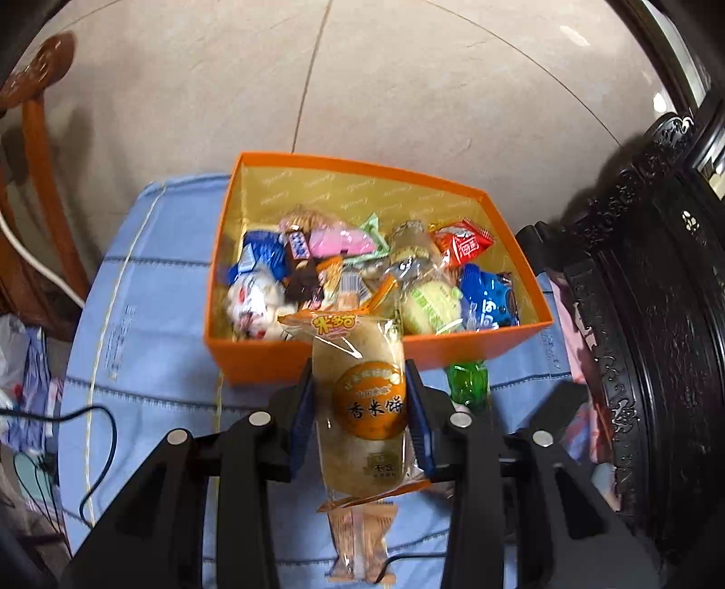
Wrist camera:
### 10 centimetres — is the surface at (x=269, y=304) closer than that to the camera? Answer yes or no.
no

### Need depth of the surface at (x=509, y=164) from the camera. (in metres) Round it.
0.35 metres from the camera.

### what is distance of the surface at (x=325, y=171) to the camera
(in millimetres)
That's 295 millimetres.

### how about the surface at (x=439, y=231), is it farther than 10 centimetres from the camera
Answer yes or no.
yes

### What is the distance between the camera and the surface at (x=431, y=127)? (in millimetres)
Its depth is about 310 millimetres.

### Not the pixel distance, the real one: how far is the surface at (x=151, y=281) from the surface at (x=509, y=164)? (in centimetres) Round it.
~52 centimetres

